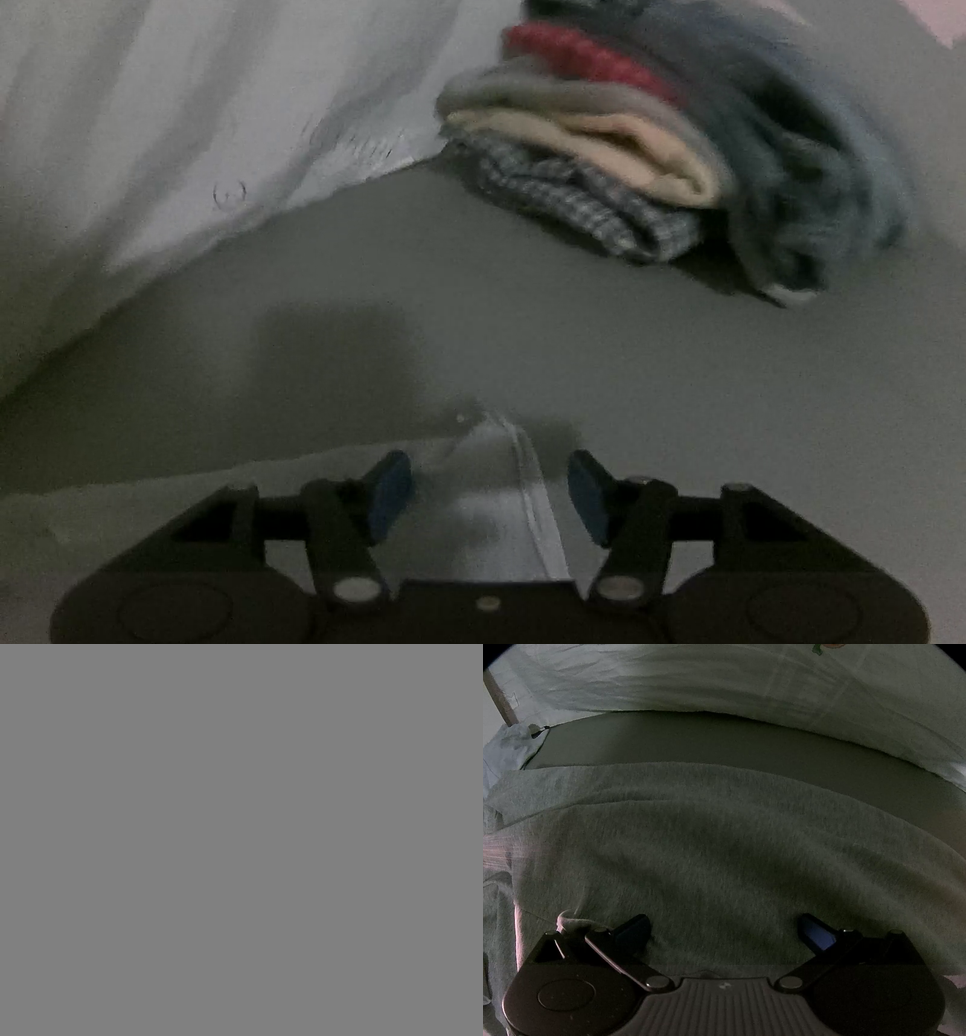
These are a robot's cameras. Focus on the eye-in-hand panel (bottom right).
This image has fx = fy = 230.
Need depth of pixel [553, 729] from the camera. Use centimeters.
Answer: I'd say 34.0 cm.
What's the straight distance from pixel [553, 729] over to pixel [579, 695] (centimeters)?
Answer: Close to 15.0 cm.
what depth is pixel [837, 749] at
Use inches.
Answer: It's roughly 9.5 in from the lens.
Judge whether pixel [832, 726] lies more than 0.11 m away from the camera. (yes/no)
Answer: Yes.
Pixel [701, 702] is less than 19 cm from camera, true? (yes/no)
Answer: No.
